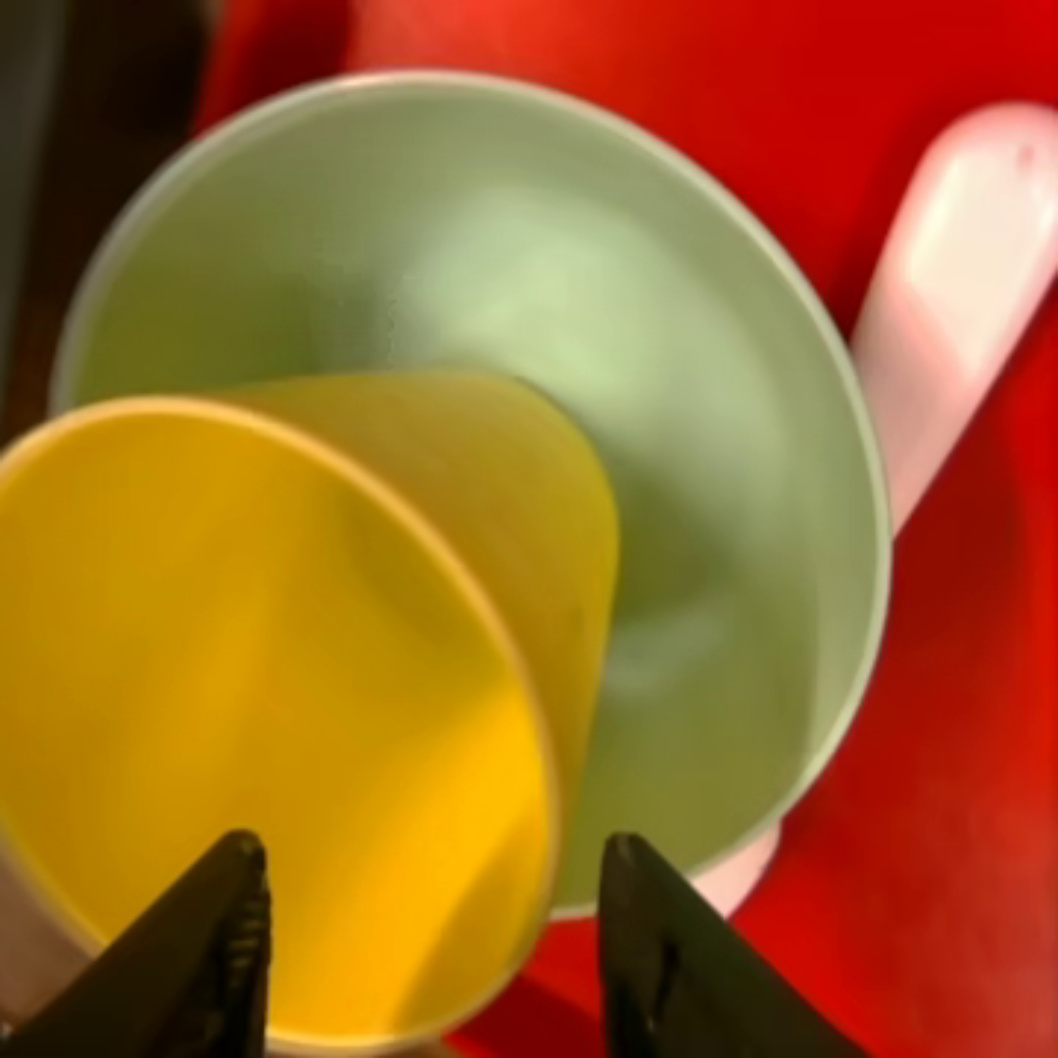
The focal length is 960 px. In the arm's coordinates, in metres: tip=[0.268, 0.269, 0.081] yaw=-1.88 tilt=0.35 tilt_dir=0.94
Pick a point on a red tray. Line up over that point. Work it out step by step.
Red tray: pixel (906, 912)
Going straight down, the gripper lands at: (592, 574)
Error right in the picture ≈ 0.062 m
Error up in the picture ≈ -0.058 m
Picture right, in the arm's axes = (cos(yaw), sin(yaw)) = (cos(-1.88), sin(-1.88)) = (-0.304, -0.953)
Picture up, in the arm's axes = (-sin(yaw), cos(yaw)) = (0.953, -0.304)
Move = error right · picture right + error up · picture up = 0.062 · (-0.304, -0.953) + (-0.058) · (0.953, -0.304) = (-0.074, -0.041) m
Target = tip + move = (0.268, 0.269) + (-0.074, -0.041) = (0.194, 0.228) m
Distance to move = √((-0.074)² + (-0.041)²) = 0.085 m
Lined up to begin with (within 0.02 m)? 0.085 ≥ 0.02, so no
